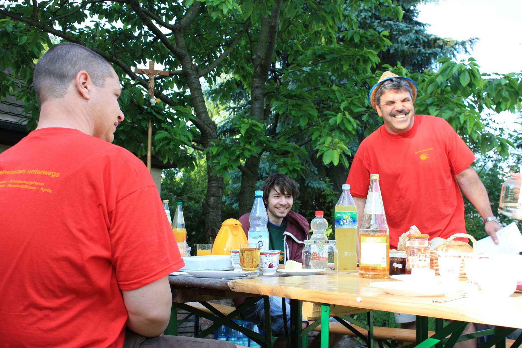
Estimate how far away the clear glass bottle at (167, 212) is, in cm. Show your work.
Opposite edges: (166, 199), (170, 224)
True size ≈ 18.0 cm
Size in the image = √((170 − 166)² + (224 − 199)²) = 25 px
Focal length ≈ 450 px
Distance from the camera = focal length × true size / size in the image = 450 × 18.0 / 25 = 324.0 cm
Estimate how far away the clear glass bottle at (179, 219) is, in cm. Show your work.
Opposite edges: (177, 201), (184, 242)
True size ≈ 27.3 cm
Size in the image = √((184 − 177)² + (242 − 201)²) = 42 px
Distance from the camera = focal length × true size / size in the image = 450 × 27.3 / 42 = 292.5 cm
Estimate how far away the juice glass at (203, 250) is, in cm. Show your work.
Opposite edges: (196, 249), (211, 249)
True size ≈ 9.5 cm
Size in the image = 211 − 196 = 15 px
Distance from the camera = focal length × true size / size in the image = 450 × 9.5 / 15 = 285.0 cm
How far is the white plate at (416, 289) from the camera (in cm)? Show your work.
Opposite edges: (369, 285), (453, 289)
True size ≈ 24.8 cm
Size in the image = √((453 − 369)² + (289 − 285)²) = 84 px
Distance from the camera = focal length × true size / size in the image = 450 × 24.8 / 84 = 132.9 cm
